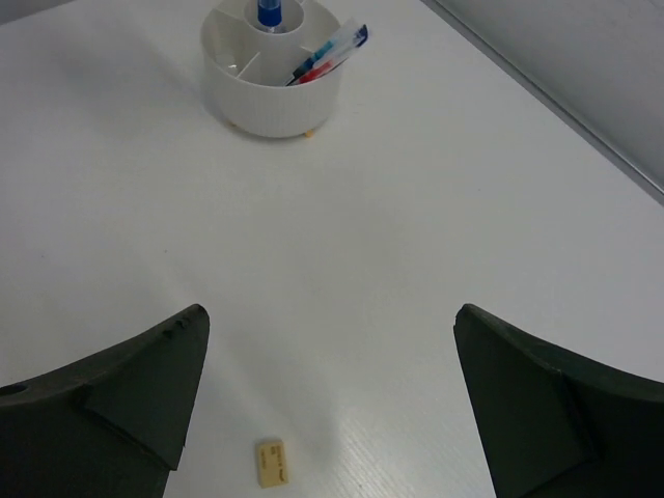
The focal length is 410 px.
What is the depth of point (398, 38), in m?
0.57
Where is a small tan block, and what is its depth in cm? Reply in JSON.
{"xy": [271, 453], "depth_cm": 32.9}
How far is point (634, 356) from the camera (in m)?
0.42
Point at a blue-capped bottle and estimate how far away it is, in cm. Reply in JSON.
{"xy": [271, 21], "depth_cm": 38.1}
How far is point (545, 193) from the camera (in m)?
0.49
